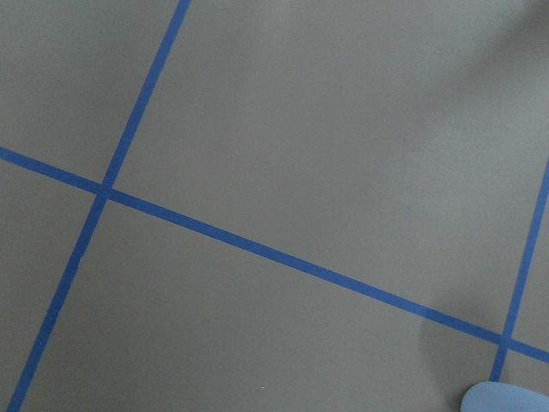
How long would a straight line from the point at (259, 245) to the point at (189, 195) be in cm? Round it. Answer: 8cm.
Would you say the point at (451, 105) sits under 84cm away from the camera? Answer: Yes.
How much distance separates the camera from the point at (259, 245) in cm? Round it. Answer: 36cm.
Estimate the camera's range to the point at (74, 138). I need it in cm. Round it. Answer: 35cm.
